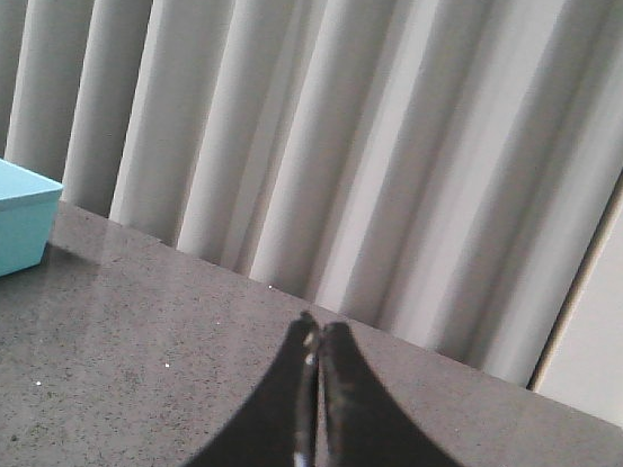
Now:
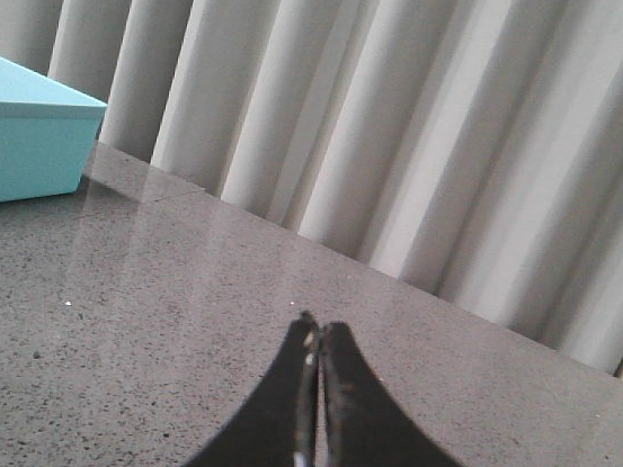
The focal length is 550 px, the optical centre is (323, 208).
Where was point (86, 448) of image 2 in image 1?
out of view
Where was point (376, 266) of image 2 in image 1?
[320, 302]
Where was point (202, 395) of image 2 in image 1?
[155, 457]
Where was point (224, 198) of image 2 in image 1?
[179, 248]
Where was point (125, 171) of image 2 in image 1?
[85, 231]
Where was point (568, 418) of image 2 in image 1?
[475, 435]
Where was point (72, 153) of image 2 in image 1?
[34, 232]
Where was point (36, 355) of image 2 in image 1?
[13, 437]
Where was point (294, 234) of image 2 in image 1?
[245, 278]
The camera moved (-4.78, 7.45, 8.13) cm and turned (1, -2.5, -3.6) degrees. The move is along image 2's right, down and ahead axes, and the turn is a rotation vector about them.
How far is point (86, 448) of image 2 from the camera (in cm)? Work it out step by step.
In image 1: out of view, so can't triangulate
Estimated depth ≈ 29.0 cm
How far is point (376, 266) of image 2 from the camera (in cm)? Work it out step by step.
In image 1: (320, 302)
Lens distortion: small
Without the rotation = (320, 302) rotated by (-1, 2.5, 3.6) degrees = (338, 312)
Shift in y = 312 - 266 = 46 px
Pixels from centre = 312 - 208 = 104 px
Depth = (focal length × move down - pixels from centre × move ahead) / shift = (550 × 7.45 - 104 × 8.13) / 46 = (4097.5 - 845.52) / 46 = 3251.98 / 46 = 70.7 cm
